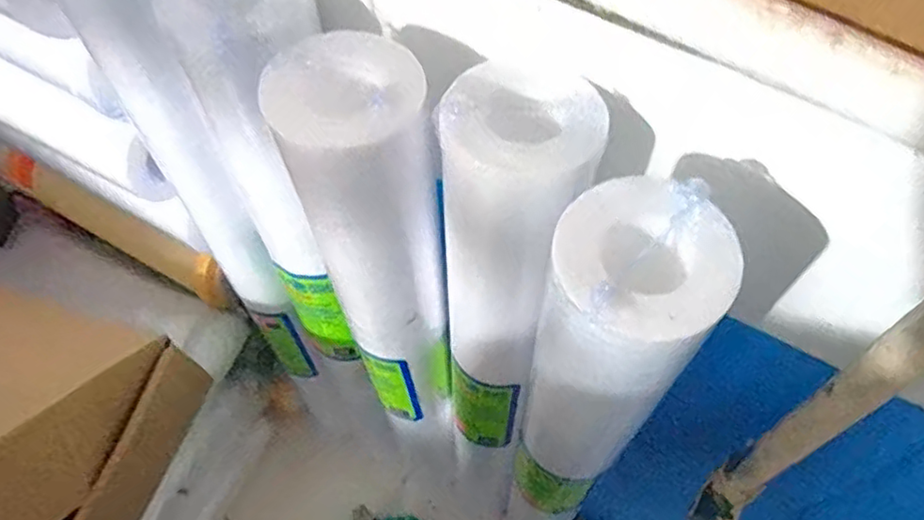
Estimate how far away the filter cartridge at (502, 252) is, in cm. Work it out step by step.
Edges: (581, 77), (465, 440)
Physical span ≈ 20.3 cm
Span in the image = sqrt((581 - 465)^2 + (440 - 77)^2) = 381 px
Focal length ≈ 630 px
Distance = focal length * physical span / span in the image = 630 * 20.3 / 381 = 33.6 cm
